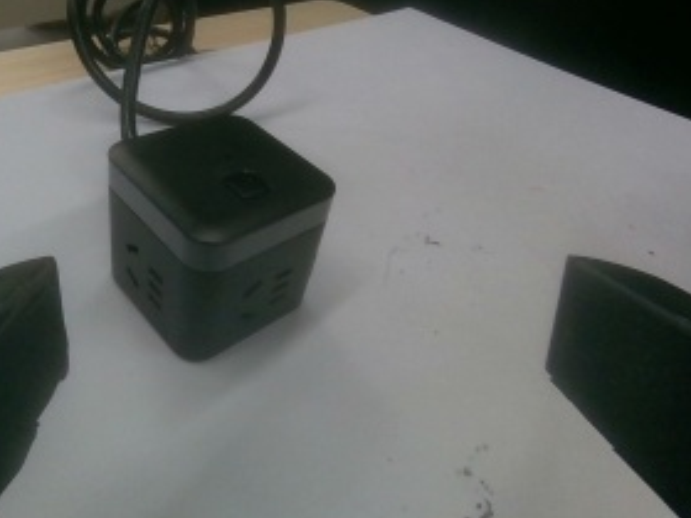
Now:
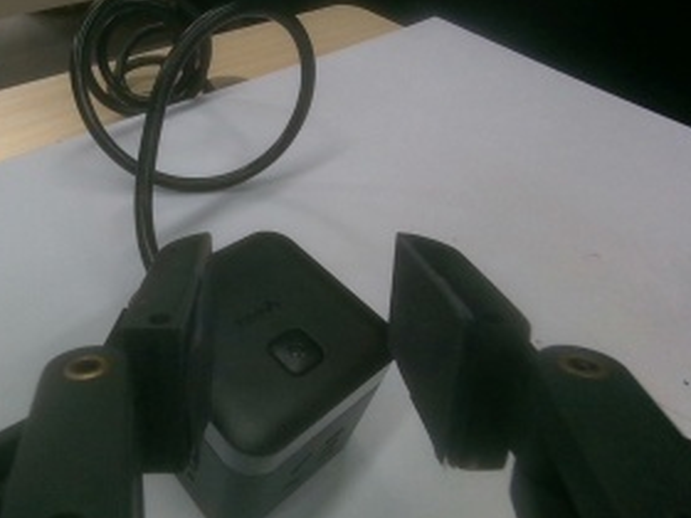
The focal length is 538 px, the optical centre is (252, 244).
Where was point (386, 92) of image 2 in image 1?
[357, 61]
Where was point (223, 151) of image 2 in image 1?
[204, 97]
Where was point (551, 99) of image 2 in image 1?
[511, 73]
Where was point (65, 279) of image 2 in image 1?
[56, 181]
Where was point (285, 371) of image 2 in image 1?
[235, 195]
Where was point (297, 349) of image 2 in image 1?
[247, 183]
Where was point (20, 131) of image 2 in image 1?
[21, 82]
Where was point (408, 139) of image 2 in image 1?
[374, 96]
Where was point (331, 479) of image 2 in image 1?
[284, 331]
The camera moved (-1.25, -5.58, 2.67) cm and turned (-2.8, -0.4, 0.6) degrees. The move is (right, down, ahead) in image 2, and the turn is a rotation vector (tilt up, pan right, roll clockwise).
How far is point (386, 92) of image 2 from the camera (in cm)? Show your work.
Same point in image 1: (357, 61)
Lens distortion: small
Corrected for the turn = (357, 61) rotated by (2.8, 0.4, -0.6) degrees = (361, 30)
Shift in y = 30 − 92 = -62 px
Pixels from centre = 30 − 244 = -214 px
Depth = (focal length × move down − pixels from centre × move ahead) ÷ shift = (538 × (-5.58) − (-214) × 2.67) ÷ (-62) = (-3002.04 − (-571.38)) ÷ (-62) = -2430.66 ÷ (-62) = 39.2 cm
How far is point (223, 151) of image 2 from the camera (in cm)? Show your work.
Same point in image 1: (204, 97)
Lens distortion: small
Corrected for the turn = (204, 97) rotated by (2.8, 0.4, -0.6) degrees = (205, 69)
Shift in y = 69 − 151 = -82 px
Pixels from centre = 69 − 244 = -175 px
Depth = (focal length × move down − pixels from centre × move ahead) ÷ shift = (538 × (-5.58) − (-175) × 2.67) ÷ (-82) = (-3002.04 − (-467.25)) ÷ (-82) = -2534.79 ÷ (-82) = 30.9 cm
